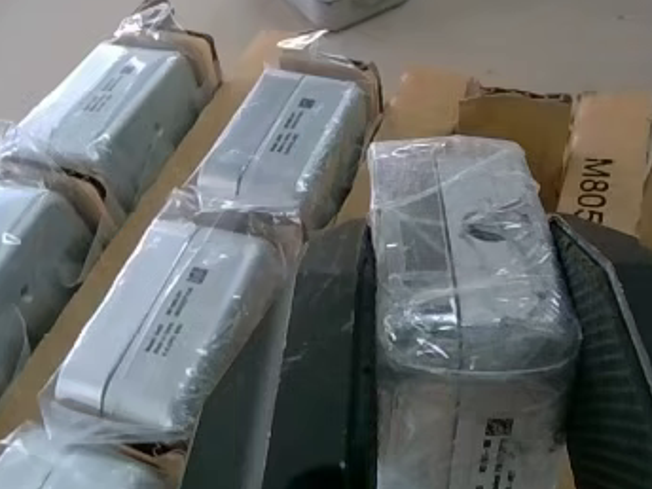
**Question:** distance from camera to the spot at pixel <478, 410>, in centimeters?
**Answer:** 8.1 cm

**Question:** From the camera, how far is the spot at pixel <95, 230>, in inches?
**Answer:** 6.2 in

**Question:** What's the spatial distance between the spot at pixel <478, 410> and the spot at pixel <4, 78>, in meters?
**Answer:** 0.220 m

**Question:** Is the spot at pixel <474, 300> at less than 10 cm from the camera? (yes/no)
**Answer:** yes

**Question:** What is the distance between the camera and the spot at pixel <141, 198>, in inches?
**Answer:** 6.5 in

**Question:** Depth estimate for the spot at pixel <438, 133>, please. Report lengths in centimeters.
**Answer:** 16.5 cm

